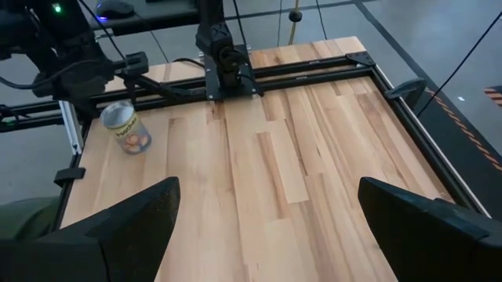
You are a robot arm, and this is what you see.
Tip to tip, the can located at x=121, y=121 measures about 5 in.
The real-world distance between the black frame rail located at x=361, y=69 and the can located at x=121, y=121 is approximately 23 in.
